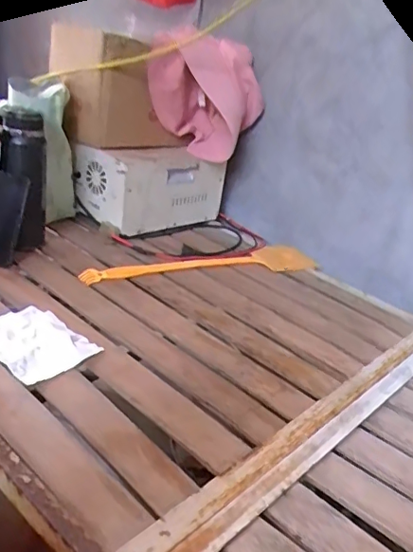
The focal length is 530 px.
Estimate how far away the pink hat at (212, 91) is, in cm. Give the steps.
Opposite edges: (208, 35), (208, 162)
Physical size: about 29.3 cm
Size in pixels = 162 - 35 = 127 px
Distance from the camera = focal length * physical size / size in pixels = 530 * 29.3 / 127 = 122.3 cm
